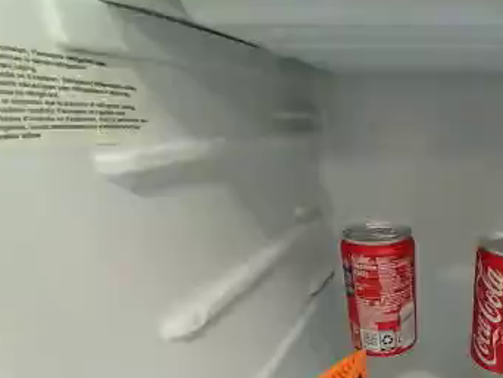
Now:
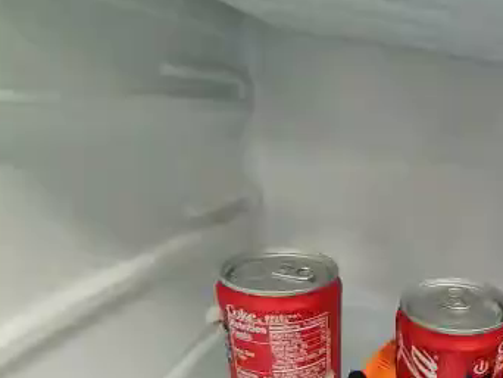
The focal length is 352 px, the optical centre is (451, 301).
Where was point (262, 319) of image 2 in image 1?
[374, 260]
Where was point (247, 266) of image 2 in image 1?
[356, 231]
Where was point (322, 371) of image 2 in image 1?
[408, 297]
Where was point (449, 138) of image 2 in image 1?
[468, 136]
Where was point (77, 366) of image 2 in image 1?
[256, 308]
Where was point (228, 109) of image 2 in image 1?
[309, 136]
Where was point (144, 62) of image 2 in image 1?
[270, 111]
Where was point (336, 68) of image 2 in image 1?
[380, 96]
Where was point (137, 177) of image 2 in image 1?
[272, 187]
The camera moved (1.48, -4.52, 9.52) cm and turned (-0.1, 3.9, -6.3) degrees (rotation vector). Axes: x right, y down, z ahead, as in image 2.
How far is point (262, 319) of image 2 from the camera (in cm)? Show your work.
In image 1: (374, 260)
Lens distortion: small
Without the rotation = (374, 260) rotated by (0.1, -3.9, 6.3) degrees = (354, 249)
Parallax in x = 354 − 262 = 92 px
Pixels from centre = 354 − 451 = -97 px
Depth = (focal length × move right − pixels from centre × move ahead) ÷ parallax = (352 × 1.48 − (-97) × 9.52) ÷ 92 = (520.96 − (-923.44)) ÷ 92 = 1444.4 ÷ 92 = 15.7 cm
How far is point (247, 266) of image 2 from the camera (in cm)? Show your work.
In image 1: (356, 231)
Lens distortion: small
Without the rotation = (356, 231) rotated by (0.1, -3.9, 6.3) degrees = (338, 217)
Parallax in x = 338 − 247 = 91 px
Pixels from centre = 338 − 451 = -113 px
Depth = (focal length × move right − pixels from centre × move ahead) ÷ parallax = (352 × 1.48 − (-113) × 9.52) ÷ 91 = (520.96 − (-1075.76)) ÷ 91 = 1596.72 ÷ 91 = 17.5 cm
